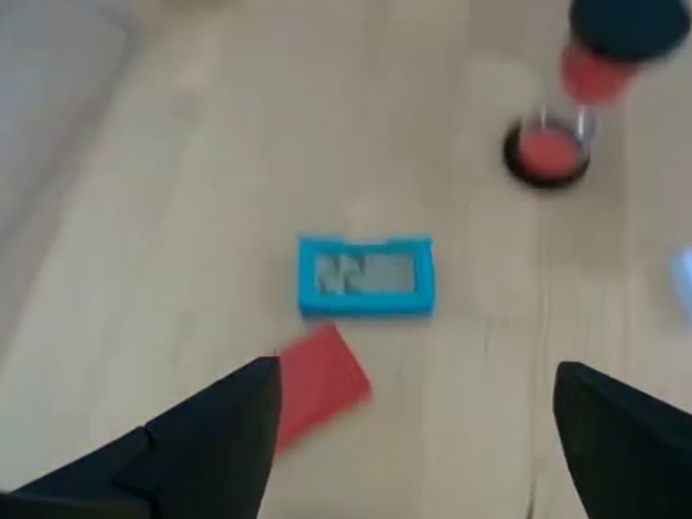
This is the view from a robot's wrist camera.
Q1. what depth is the display @ 362,275 at
A rough figure will do.
A1. Approximately 26cm

Q2. Say the depth of the red block @ 320,381. A rough figure will do.
A2. Approximately 24cm

Q3. Which is farther from the spot the photo was taken from, pixel 483,273 or pixel 455,76?
A3. Pixel 455,76

